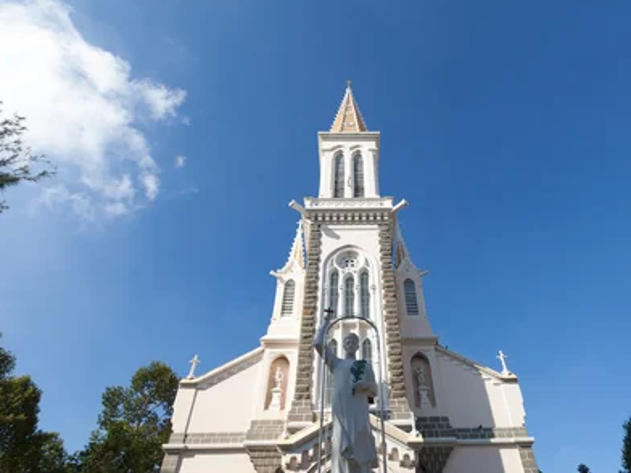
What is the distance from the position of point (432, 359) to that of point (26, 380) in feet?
55.5

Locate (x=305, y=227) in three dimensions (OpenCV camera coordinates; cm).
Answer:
(-29, -34, 1808)

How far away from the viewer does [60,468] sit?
19.1 metres

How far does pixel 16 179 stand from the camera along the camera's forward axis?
32.4ft

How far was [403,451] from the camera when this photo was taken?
1086cm

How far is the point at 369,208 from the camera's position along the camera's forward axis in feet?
57.4

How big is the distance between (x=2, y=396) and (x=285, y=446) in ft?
38.8

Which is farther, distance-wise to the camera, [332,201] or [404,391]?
[332,201]

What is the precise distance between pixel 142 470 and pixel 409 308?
41.5 feet

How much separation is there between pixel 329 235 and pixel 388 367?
604 cm

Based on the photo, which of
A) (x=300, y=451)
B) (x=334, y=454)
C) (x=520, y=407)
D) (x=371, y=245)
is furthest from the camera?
(x=371, y=245)

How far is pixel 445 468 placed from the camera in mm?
12229

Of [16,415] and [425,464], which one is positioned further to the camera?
[16,415]

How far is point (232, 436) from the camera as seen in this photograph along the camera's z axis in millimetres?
13636

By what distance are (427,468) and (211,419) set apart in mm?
7014

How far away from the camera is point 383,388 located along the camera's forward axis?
12.9 m

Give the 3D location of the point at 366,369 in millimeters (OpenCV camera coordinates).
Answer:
(875, 2181, 6860)

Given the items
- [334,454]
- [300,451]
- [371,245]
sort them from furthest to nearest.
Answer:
[371,245] → [300,451] → [334,454]

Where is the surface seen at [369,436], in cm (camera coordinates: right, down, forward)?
(85, 303, 628)

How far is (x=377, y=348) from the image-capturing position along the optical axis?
13.9 meters

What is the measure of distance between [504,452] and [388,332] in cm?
517

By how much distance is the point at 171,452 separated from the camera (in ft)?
44.0

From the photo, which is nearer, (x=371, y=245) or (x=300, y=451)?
(x=300, y=451)
